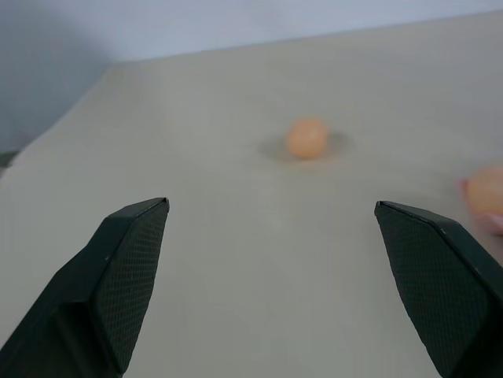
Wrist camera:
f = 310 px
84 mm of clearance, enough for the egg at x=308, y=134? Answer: Yes.
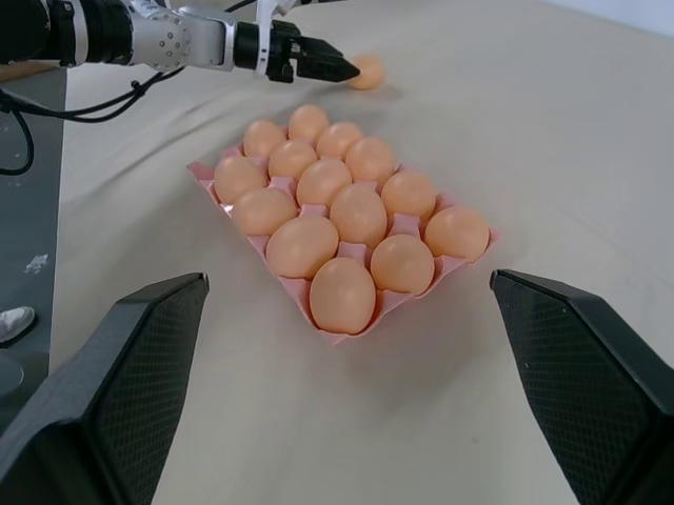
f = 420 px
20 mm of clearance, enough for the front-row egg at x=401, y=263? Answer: No.
